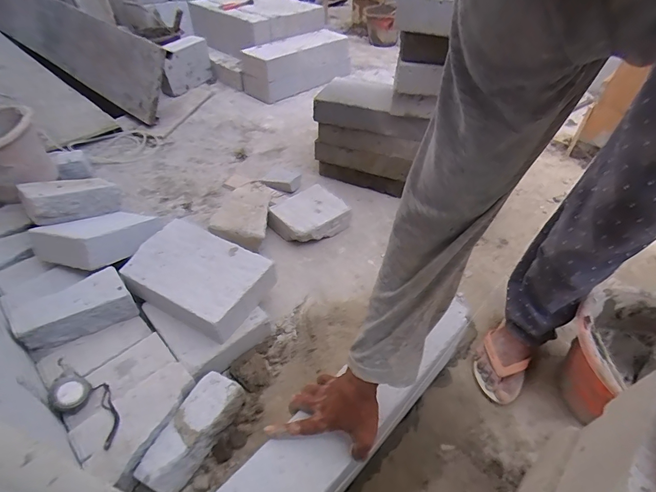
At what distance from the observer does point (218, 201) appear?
1253mm

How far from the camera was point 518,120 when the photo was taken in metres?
0.230

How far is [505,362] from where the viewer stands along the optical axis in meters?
0.768

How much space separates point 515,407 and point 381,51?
245.1 centimetres

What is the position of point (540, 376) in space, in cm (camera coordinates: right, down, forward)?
(46.9, 28.9, 79.0)

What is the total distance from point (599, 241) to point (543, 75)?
0.413m

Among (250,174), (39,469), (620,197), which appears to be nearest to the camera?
(39,469)

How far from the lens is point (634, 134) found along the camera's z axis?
0.442 meters

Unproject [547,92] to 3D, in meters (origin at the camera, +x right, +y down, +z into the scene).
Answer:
(0.137, -0.095, 0.222)

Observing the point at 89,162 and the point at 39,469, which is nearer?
the point at 39,469

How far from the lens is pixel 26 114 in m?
1.049

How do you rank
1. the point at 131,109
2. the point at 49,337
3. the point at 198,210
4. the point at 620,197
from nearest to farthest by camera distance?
the point at 620,197, the point at 49,337, the point at 198,210, the point at 131,109

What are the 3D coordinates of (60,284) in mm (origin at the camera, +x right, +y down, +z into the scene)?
(-594, 85, 792)

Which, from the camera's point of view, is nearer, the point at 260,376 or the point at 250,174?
the point at 260,376

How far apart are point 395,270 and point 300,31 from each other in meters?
2.030

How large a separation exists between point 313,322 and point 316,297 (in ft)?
0.253

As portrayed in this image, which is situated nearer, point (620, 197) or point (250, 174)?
point (620, 197)

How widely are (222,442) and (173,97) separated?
5.910 ft

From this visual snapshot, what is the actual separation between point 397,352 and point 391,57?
7.909ft

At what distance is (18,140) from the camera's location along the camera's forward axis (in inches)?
40.02

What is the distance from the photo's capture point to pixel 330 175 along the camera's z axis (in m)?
1.352

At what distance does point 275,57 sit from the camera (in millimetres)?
1767

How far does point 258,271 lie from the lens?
0.806 meters
